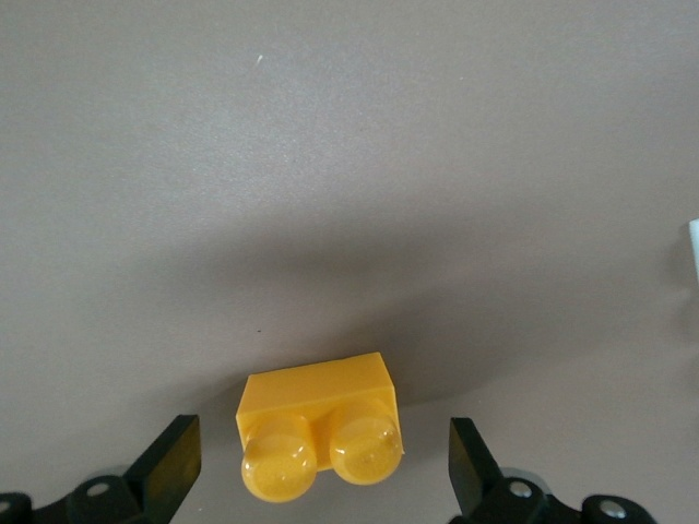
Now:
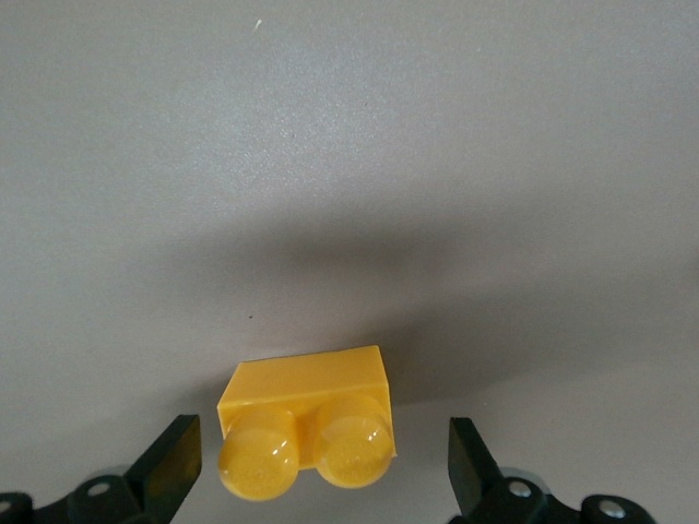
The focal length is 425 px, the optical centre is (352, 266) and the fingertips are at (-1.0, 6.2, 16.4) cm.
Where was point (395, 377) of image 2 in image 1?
[399, 379]
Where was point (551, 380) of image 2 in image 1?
[540, 376]
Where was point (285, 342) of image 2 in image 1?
[292, 352]
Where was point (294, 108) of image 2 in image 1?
[294, 135]
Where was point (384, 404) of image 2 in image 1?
[391, 405]
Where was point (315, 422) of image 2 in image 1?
[328, 426]
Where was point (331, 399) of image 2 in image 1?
[342, 403]
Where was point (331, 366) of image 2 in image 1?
[338, 373]
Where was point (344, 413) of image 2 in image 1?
[355, 416]
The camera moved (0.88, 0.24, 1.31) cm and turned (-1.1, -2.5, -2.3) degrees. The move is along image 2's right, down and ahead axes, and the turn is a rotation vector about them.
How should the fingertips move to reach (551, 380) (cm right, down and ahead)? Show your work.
Match in image 1: (540, 376)
Lens distortion: small
Corrected for the turn = (540, 376) rotated by (1.1, 2.5, 2.3) degrees = (557, 377)
Parallax in x = 557 - 551 = 6 px, too small to triangulate
Depth by eye ≈ 19.7 cm
Right of the camera = (x - centre x) × depth / focal length = (551 - 352) × 19.7 / 425 = 9.2 cm
Down from the camera = (y - centre y) × depth / focal length = (380 - 266) × 19.7 / 425 = 5.3 cm
From the fingertips = (right, down, depth) - fingertips = (9.2, 5.3, 19.7) - (-1.0, 6.2, 16.4) = (10.2, -0.9, 3.3) cm
Between the fingers? no
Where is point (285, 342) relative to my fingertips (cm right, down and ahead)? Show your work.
Match in image 1: (292, 352)
Lens distortion: small
Corrected for the turn = (292, 352) rotated by (1.1, 2.5, 2.3) degrees = (308, 341)
Parallax in x = 308 - 285 = 23 px
Pixels from centre = 308 - 352 = -44 px
Depth = (focal length × move right - pixels from centre × move ahead) / parallax = (425 × 0.88 - (-44) × 1.31) / 23 = (374 - (-57.64)) / 23 = 431.64 / 23 = 18.8 cm
Right of the camera = (x - centre x) × depth / focal length = (285 - 352) × 18.8 / 425 = -3.0 cm
Down from the camera = (y - centre y) × depth / focal length = (342 - 266) × 18.8 / 425 = 3.4 cm
From the fingertips = (right, down, depth) - fingertips = (-3.0, 3.4, 18.8) - (-1.0, 6.2, 16.4) = (-2.0, -2.8, 2.4) cm
Between the fingers? no
